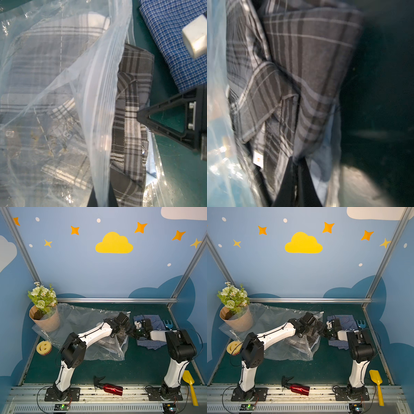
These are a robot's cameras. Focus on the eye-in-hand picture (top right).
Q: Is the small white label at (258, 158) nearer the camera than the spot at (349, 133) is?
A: no
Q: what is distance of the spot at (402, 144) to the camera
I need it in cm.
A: approximately 6.7 cm
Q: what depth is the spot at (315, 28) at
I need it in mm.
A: approximately 62 mm
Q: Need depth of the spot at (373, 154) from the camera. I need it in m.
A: approximately 0.077 m
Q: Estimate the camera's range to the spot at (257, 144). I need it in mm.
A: approximately 124 mm
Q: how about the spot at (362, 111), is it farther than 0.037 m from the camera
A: yes
